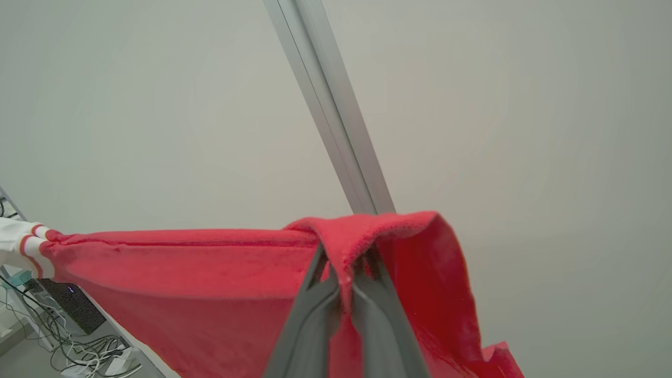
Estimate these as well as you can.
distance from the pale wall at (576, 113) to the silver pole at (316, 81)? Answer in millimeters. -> ~276mm
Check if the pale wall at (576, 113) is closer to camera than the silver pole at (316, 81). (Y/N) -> Y
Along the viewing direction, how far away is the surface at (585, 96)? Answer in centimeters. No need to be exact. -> Its depth is about 30cm.
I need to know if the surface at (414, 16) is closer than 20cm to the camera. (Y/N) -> N
